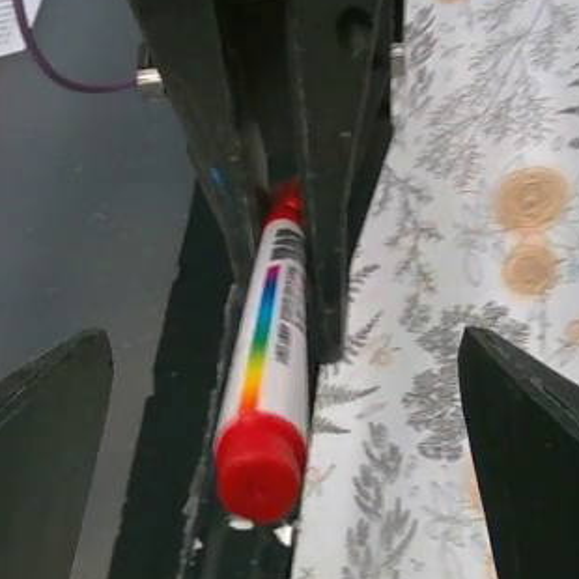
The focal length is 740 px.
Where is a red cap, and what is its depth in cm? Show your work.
Pixel: (260, 449)
Endpoints: (261, 413), (261, 522)
Size in pixels = 522 − 413 = 109 px
Actual size ≈ 1.2 cm
Depth = focal length × actual size ÷ size in pixels = 740 × 1.2 ÷ 109 = 8.1 cm
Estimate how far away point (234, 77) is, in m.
0.17
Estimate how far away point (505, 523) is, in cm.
11.9
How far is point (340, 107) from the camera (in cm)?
16.3
